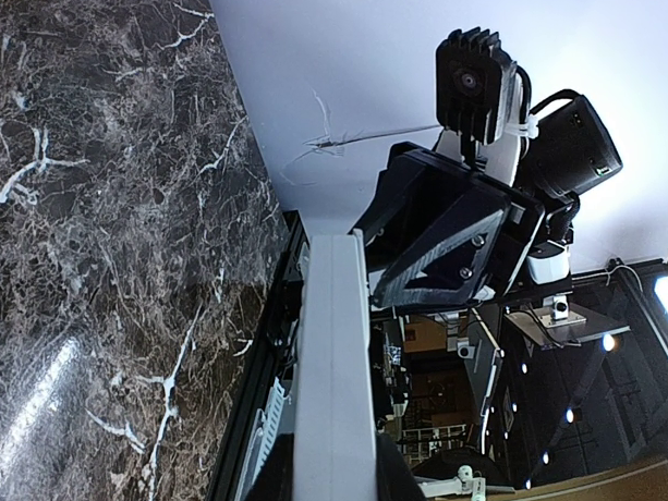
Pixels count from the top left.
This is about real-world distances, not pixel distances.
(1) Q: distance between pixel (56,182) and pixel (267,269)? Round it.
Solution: 0.38 meters.
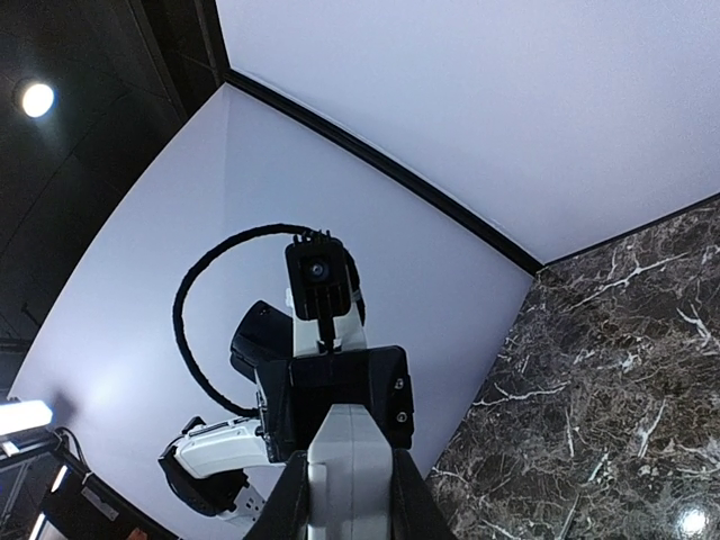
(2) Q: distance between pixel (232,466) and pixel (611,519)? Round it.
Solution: 0.44 meters.
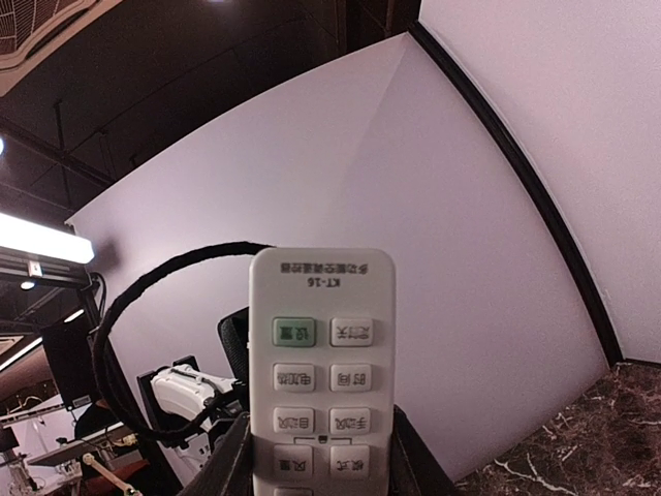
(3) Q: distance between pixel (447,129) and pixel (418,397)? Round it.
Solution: 0.57 meters.
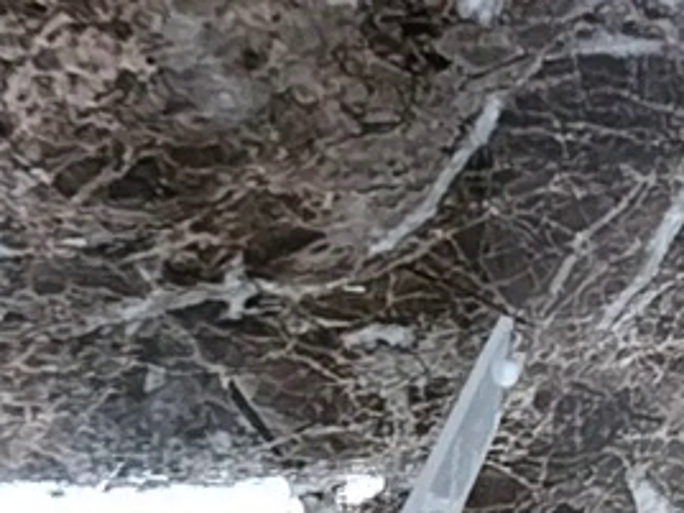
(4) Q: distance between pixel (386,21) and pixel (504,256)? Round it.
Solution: 0.06 meters.
